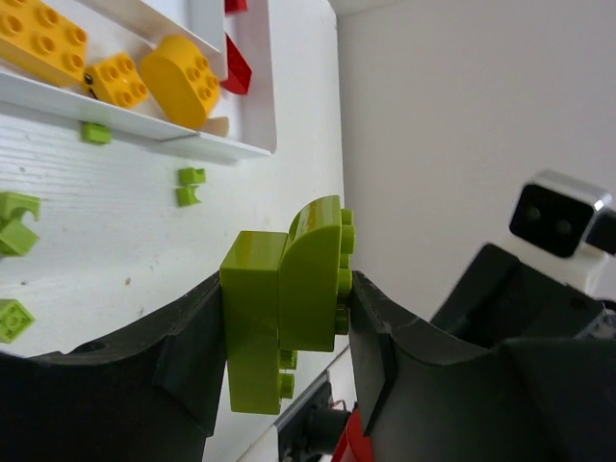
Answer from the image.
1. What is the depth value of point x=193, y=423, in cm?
around 9.2 cm
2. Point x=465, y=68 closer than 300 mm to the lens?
no
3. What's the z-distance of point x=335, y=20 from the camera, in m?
around 0.782 m
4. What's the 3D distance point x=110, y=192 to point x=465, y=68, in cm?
around 72.1 cm
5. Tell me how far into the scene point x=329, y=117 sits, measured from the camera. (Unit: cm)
around 72.1 cm
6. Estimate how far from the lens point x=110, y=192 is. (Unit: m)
around 0.259 m
